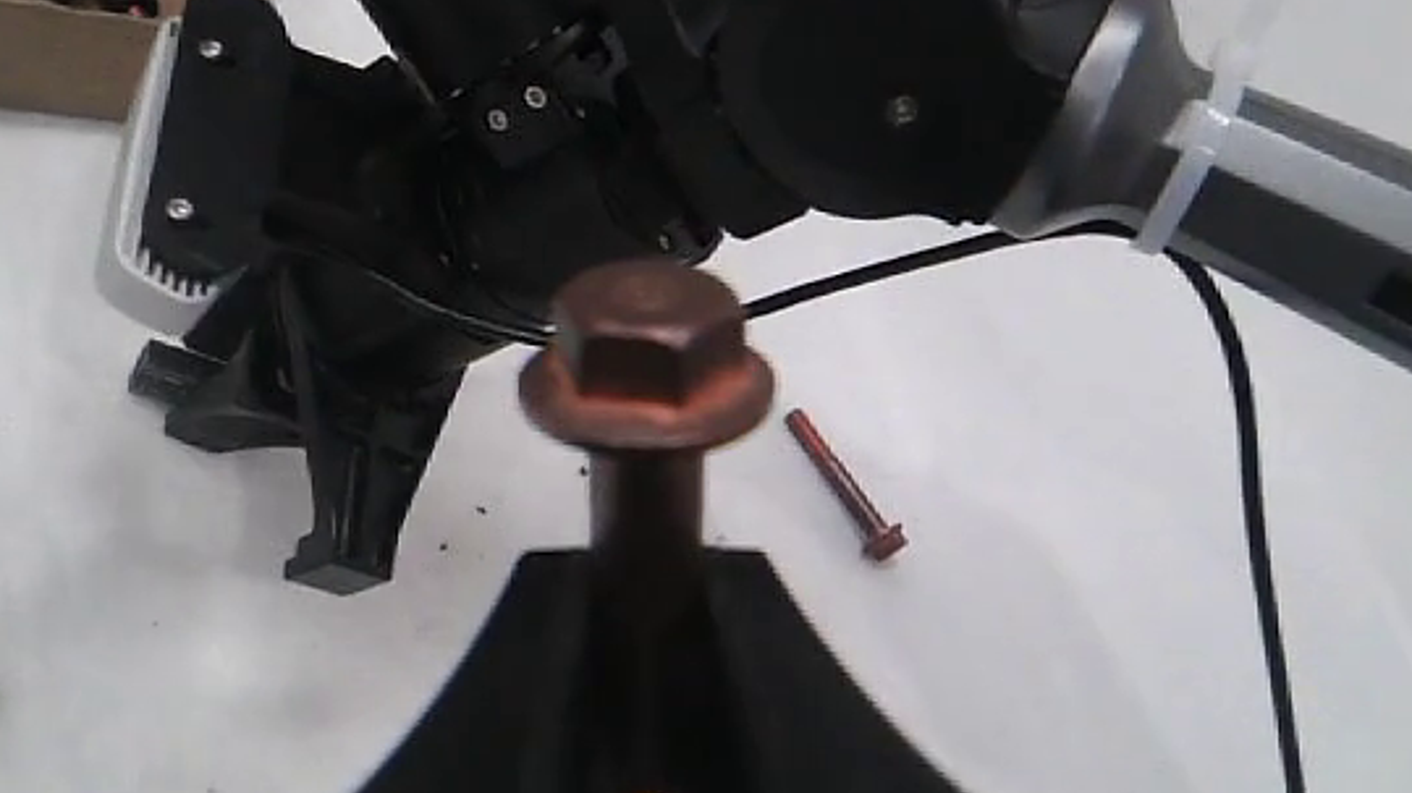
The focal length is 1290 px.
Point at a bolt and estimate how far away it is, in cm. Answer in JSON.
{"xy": [884, 540], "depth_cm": 53.2}
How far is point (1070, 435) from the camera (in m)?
0.678
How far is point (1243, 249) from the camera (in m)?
0.273
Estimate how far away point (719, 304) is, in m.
0.099
